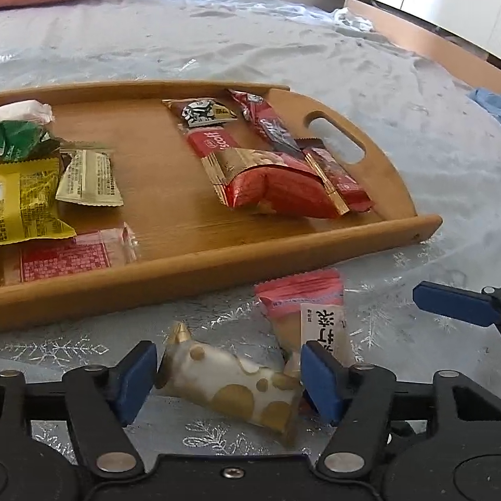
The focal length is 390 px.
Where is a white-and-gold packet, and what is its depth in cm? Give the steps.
Pixel: (235, 386)
Edge pixels: (220, 414), (242, 357)
Size in pixels = √((242 − 220)² + (414 − 357)²) = 61 px
True size ≈ 2.5 cm
Distance from the camera = focal length × true size / size in pixels = 390 × 2.5 / 61 = 16.0 cm
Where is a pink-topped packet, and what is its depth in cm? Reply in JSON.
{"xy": [308, 313], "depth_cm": 17.7}
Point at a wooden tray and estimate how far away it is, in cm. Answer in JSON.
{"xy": [183, 272], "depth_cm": 18.4}
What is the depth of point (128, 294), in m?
0.177
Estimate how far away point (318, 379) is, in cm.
11.4
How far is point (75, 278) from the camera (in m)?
0.164
